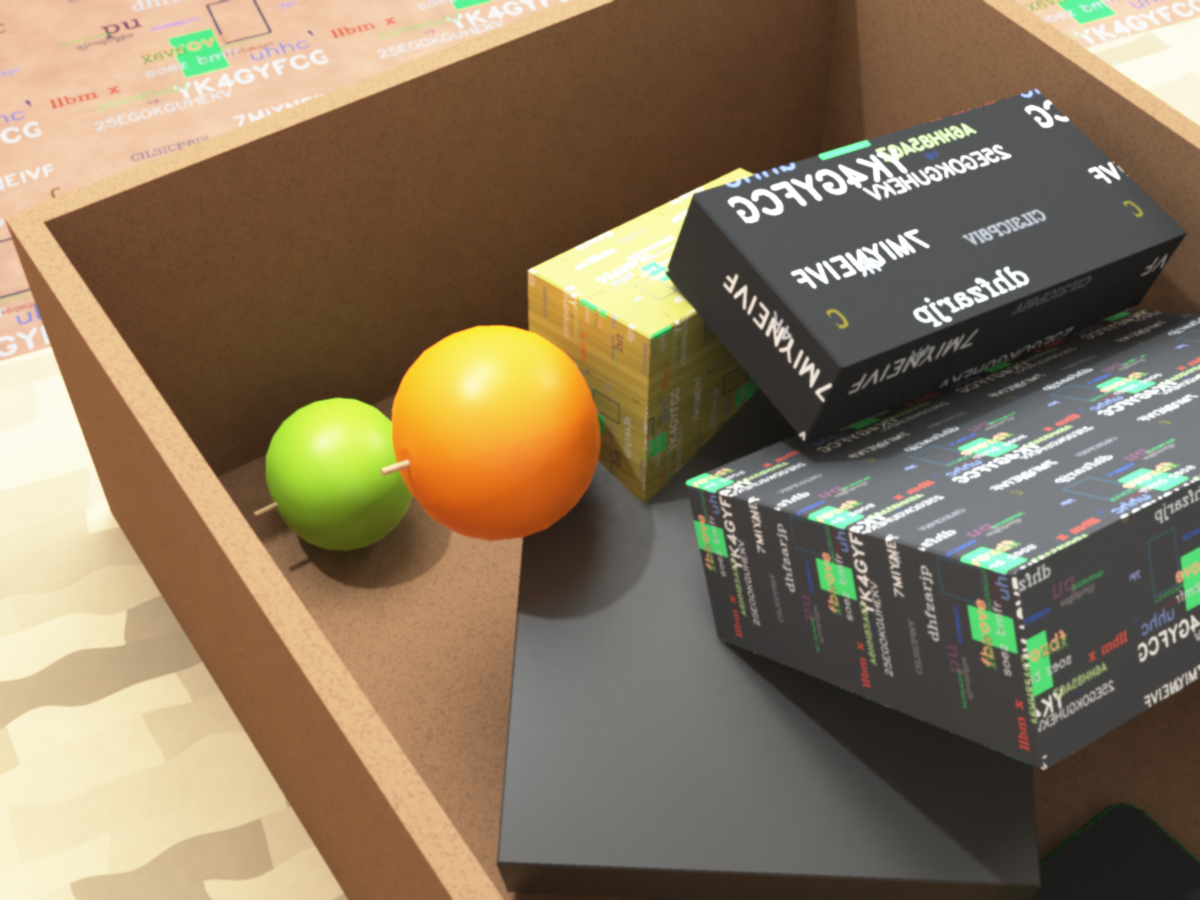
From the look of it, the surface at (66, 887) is 61 cm from the camera.
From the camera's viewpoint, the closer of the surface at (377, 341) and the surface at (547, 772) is the surface at (547, 772).
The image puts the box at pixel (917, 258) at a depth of 58 cm.
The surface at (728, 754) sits 58 cm from the camera.
